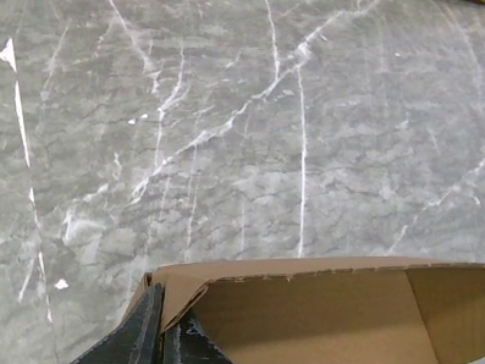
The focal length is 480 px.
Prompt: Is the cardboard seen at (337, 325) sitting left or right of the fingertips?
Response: right

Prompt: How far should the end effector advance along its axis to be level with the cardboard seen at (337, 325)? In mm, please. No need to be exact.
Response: approx. 9 mm

